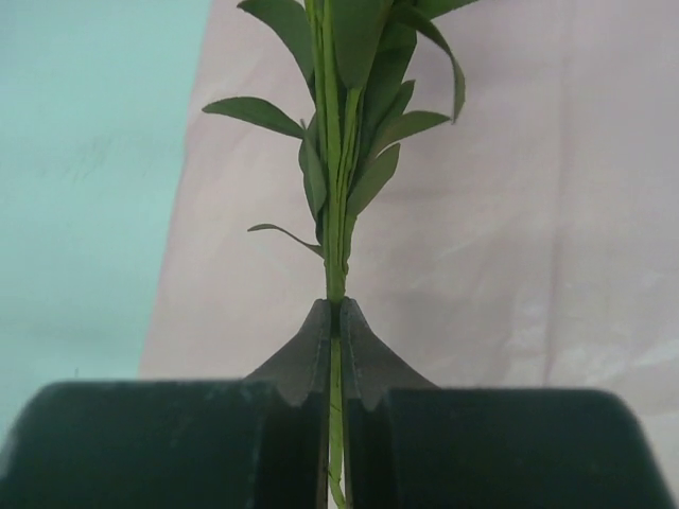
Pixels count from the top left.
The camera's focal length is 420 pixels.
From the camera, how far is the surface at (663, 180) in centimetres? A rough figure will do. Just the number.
20
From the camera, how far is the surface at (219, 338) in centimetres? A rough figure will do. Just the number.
29
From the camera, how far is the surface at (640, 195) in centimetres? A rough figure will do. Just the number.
21
